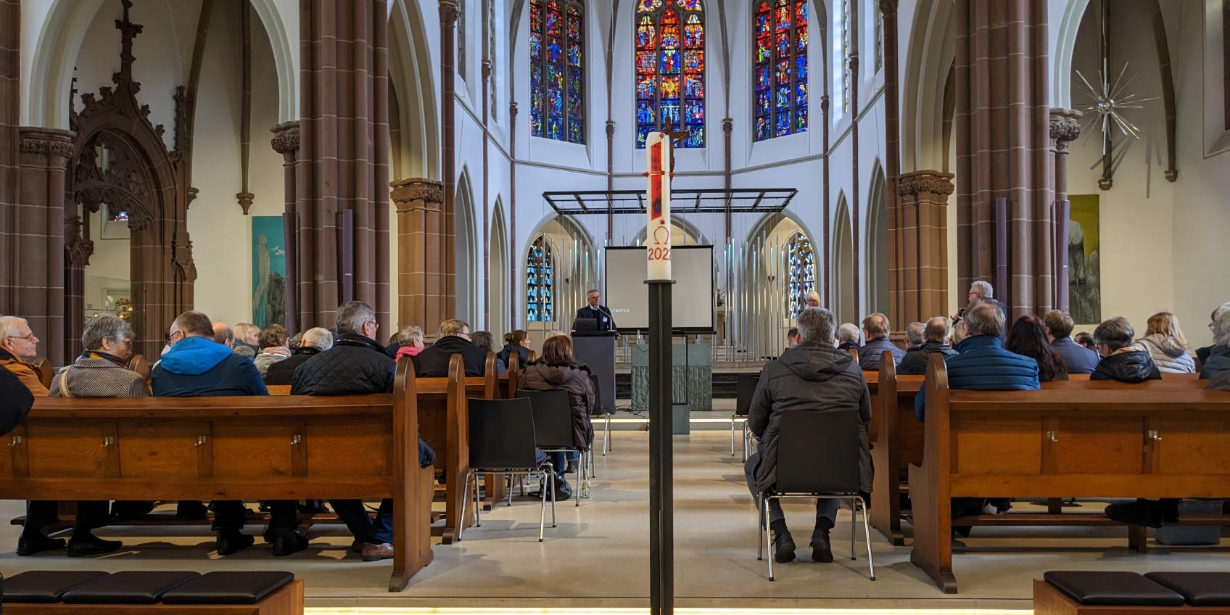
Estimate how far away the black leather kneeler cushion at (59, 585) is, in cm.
312.3
